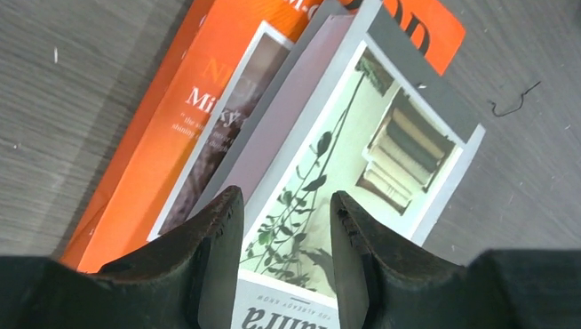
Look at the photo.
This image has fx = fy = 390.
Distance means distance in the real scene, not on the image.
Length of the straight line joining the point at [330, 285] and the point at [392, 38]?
About 153 mm, straight-line.
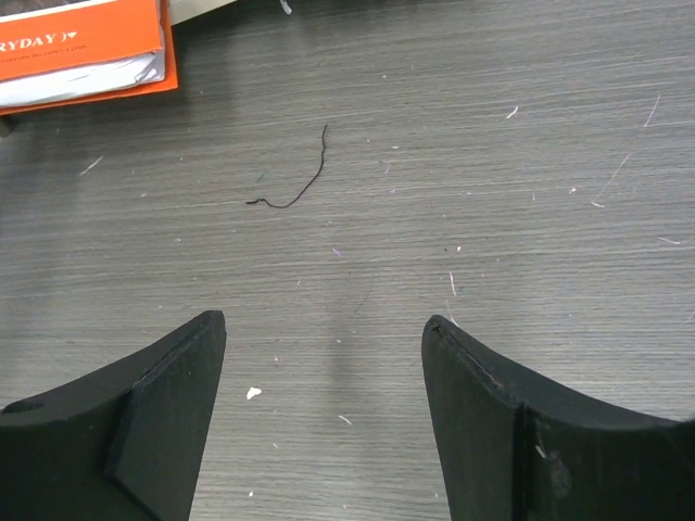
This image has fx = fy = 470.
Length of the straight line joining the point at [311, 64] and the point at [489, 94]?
About 144 mm, straight-line.
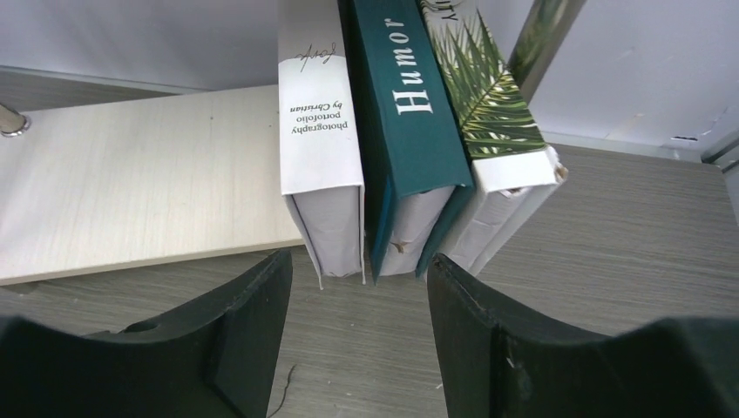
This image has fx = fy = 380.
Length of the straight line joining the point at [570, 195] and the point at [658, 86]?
About 148 mm, straight-line.
